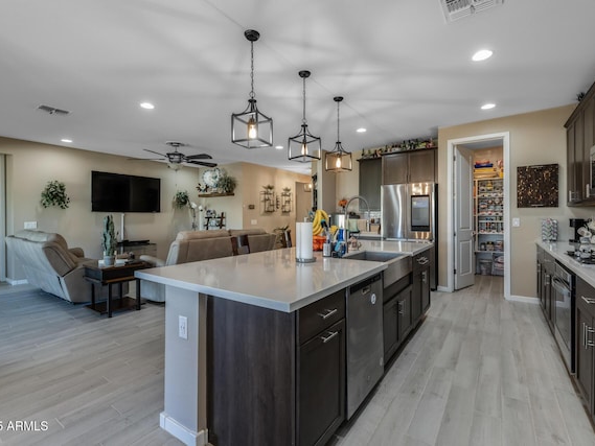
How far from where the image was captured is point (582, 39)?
2.29m

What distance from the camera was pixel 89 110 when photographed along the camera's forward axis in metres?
4.02

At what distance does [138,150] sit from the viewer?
21.3 feet

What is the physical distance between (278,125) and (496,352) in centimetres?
404

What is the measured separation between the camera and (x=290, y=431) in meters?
1.28

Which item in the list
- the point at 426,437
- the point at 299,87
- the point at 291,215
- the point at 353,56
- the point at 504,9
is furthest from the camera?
the point at 291,215

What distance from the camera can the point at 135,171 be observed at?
283 inches

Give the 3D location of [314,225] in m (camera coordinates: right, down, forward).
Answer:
(0.17, 0.02, 2.85)

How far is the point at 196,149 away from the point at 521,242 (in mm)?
6131

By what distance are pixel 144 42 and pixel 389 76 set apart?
2248 millimetres

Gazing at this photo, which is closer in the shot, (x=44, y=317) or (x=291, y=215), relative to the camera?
(x=44, y=317)

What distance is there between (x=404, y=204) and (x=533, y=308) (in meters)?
2.28

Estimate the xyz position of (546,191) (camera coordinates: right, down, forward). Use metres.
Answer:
(3.28, -0.41, 3.78)

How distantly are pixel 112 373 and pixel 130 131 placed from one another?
3.97 meters

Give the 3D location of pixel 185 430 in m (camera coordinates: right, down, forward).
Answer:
(-0.60, 1.12, 1.62)

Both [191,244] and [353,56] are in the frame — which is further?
[191,244]

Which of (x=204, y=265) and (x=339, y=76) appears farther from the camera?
(x=339, y=76)

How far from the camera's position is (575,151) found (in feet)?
10.5

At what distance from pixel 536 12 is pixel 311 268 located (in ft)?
7.81

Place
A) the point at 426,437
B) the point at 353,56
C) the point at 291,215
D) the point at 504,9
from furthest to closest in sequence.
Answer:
the point at 291,215 > the point at 353,56 > the point at 504,9 > the point at 426,437

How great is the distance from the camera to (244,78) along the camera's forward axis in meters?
3.08

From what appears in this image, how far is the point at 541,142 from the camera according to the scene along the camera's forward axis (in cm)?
387

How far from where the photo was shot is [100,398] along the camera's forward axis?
206cm
